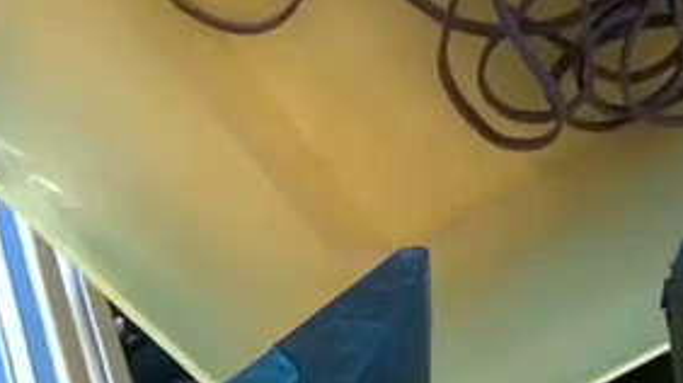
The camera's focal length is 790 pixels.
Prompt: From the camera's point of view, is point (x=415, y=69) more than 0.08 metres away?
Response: yes

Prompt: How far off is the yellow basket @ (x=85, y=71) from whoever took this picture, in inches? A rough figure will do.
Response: 6 inches

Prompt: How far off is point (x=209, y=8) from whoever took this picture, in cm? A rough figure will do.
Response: 18 centimetres

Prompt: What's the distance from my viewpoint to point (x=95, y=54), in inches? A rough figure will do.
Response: 7 inches

